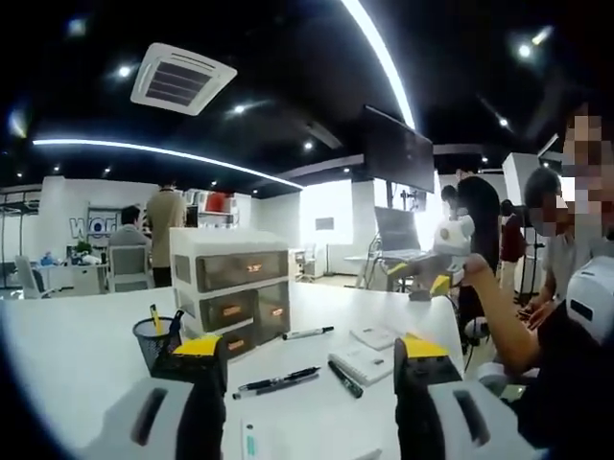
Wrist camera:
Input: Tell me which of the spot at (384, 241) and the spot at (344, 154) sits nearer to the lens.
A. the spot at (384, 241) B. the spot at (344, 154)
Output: A
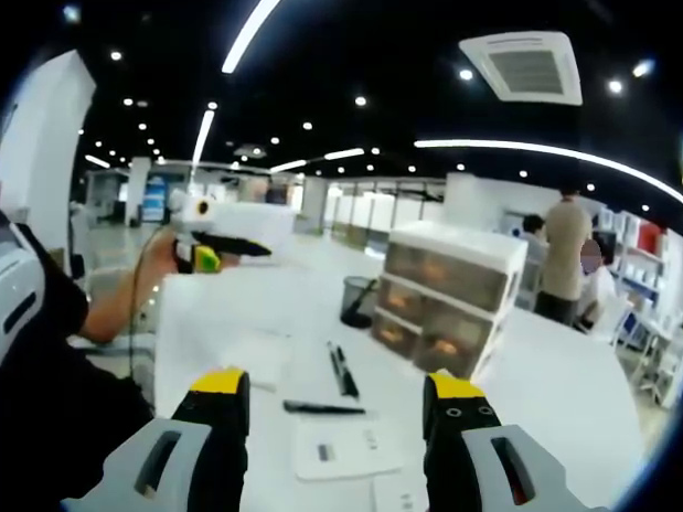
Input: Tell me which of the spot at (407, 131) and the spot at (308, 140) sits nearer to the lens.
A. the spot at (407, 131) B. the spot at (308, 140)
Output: A
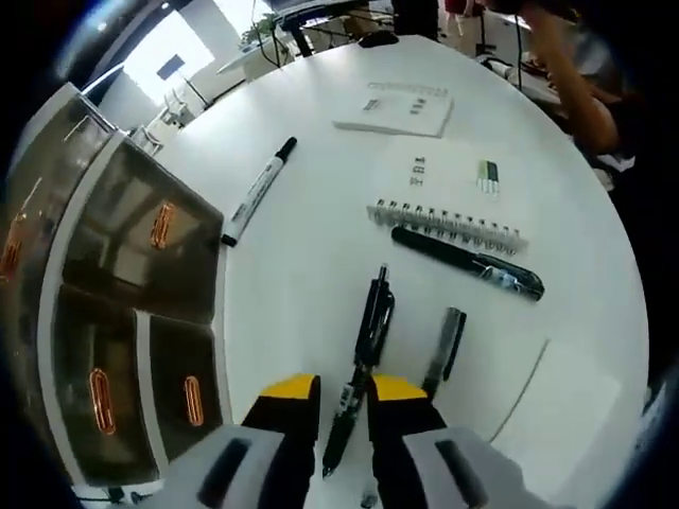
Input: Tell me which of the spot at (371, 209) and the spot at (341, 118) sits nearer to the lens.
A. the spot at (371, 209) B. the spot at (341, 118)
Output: A
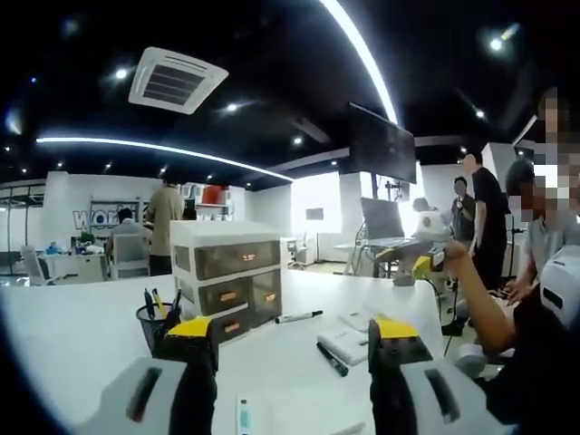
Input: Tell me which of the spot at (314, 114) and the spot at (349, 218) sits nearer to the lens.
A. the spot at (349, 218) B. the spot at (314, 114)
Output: B
